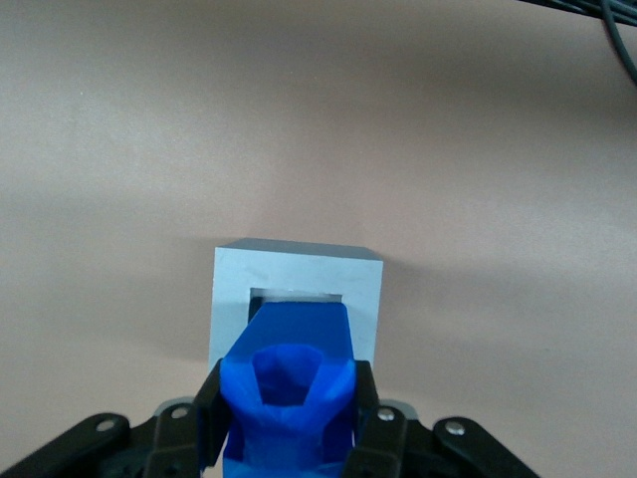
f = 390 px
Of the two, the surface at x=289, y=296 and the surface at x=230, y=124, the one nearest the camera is the surface at x=289, y=296.
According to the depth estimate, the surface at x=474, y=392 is 11.5 in from the camera.
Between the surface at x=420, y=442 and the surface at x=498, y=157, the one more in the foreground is the surface at x=420, y=442.
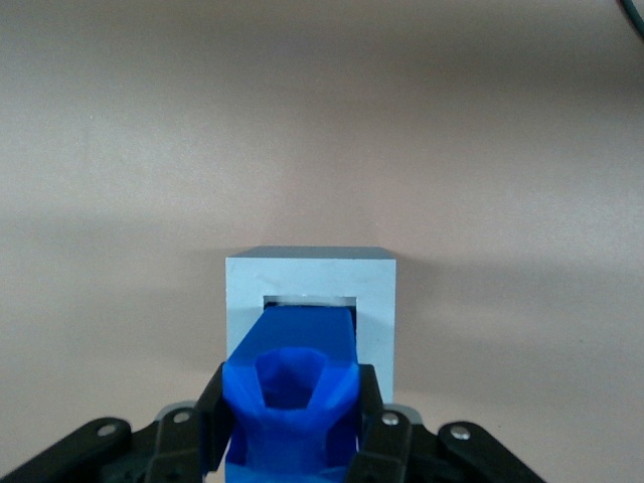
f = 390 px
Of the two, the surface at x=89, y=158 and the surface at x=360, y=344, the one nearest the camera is the surface at x=360, y=344.
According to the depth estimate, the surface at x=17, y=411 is 11.6 in from the camera.
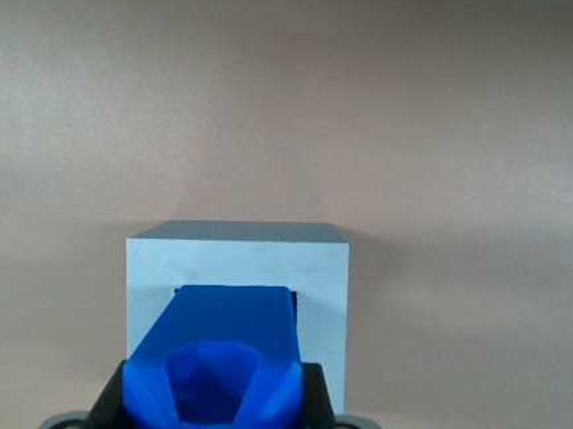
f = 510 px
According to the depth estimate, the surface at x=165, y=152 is 11.1 in from the camera.
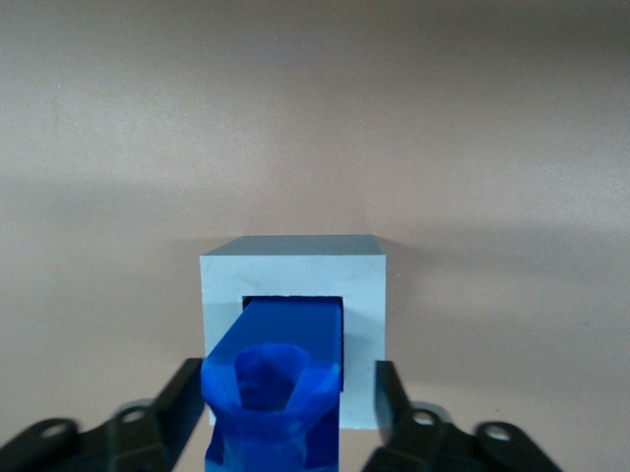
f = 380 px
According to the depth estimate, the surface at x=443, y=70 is 9.8 in from the camera.
